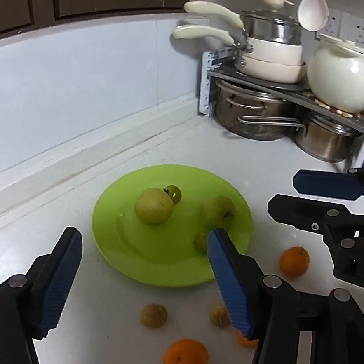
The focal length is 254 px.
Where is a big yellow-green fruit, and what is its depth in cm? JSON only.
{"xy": [154, 206], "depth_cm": 32.2}
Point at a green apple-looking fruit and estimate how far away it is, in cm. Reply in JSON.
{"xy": [217, 211], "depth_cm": 30.9}
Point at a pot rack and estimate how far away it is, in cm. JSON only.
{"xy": [289, 94], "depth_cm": 43.1}
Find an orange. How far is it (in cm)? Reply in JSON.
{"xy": [184, 357], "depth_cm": 17.7}
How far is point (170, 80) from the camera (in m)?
0.53
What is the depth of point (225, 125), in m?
0.57
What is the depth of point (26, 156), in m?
0.38
